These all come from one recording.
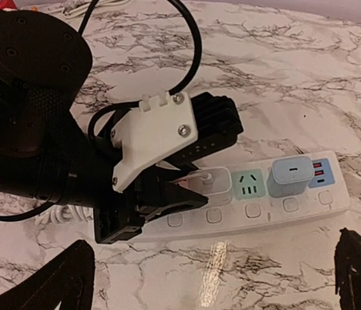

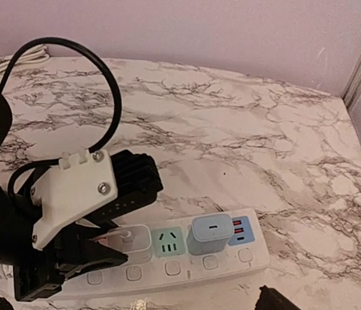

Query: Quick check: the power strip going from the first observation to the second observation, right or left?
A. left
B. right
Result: A.
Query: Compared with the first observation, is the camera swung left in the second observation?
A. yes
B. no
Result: B.
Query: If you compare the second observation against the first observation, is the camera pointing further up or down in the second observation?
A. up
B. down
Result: A.
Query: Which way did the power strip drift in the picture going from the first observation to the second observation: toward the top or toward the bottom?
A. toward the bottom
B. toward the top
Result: A.
